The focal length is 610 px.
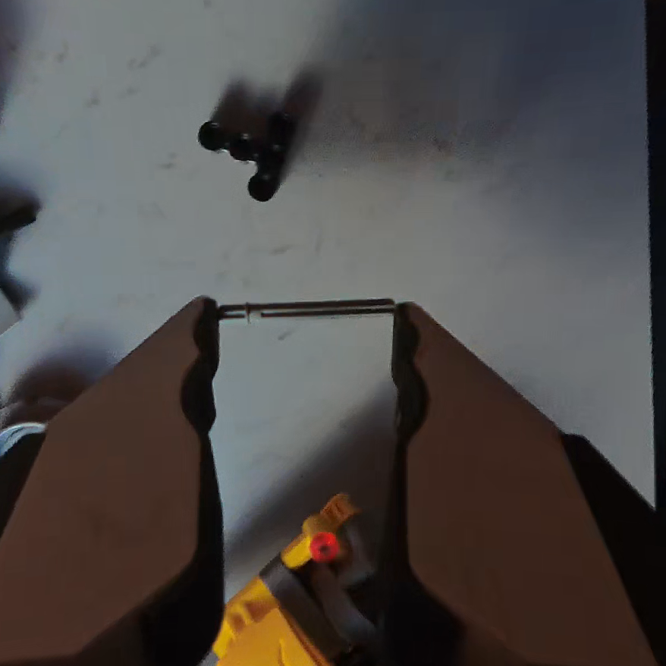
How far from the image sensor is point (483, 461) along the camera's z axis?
0.289 feet

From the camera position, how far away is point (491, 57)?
0.168m

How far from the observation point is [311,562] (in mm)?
169

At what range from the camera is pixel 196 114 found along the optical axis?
166 millimetres

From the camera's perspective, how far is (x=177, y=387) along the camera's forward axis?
100 mm

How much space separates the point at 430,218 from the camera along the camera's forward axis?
0.572ft

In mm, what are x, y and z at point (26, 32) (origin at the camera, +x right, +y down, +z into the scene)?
(-81, -78, 161)

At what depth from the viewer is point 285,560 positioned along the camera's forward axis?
0.167 m

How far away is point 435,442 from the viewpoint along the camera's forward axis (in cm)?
9.2

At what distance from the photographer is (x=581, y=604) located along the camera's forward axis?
0.224 feet
